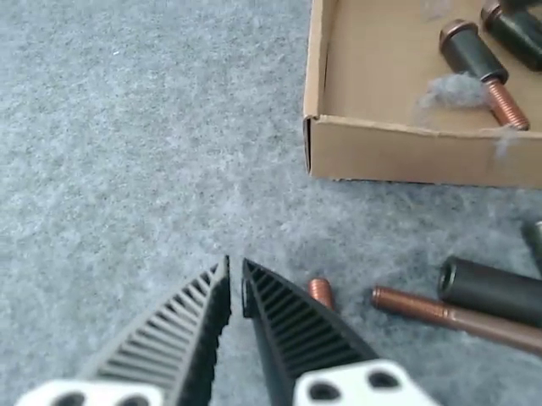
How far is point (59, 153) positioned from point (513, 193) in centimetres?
24.0

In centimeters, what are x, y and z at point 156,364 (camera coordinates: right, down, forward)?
(-2.4, 3.3, 8.0)

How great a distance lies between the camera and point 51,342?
6.91 inches

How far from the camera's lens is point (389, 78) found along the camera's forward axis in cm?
21.5

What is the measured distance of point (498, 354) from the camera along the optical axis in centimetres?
14.8

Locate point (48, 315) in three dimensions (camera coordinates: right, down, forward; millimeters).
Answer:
(-105, 52, 181)

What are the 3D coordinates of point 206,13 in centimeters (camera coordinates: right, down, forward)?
(-4.4, -13.0, 25.7)

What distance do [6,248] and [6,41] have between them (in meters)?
0.170

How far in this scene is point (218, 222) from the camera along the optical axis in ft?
0.620

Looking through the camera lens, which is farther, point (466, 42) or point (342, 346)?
point (466, 42)

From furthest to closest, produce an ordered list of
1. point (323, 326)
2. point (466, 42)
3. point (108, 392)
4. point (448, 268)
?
point (466, 42) > point (448, 268) > point (323, 326) > point (108, 392)

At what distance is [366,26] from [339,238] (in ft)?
0.451

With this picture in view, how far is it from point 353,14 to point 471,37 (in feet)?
0.232

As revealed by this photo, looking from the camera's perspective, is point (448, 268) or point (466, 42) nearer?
point (448, 268)

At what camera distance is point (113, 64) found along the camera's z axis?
0.815 feet

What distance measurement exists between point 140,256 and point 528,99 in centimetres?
21.3

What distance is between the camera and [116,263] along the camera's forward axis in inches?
7.38

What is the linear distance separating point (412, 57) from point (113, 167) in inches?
7.05

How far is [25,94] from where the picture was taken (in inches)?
9.78

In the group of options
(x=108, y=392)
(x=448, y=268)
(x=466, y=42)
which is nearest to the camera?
(x=108, y=392)

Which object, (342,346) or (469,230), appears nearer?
(342,346)

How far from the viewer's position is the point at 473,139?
15.7 cm

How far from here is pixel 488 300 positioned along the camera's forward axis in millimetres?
148
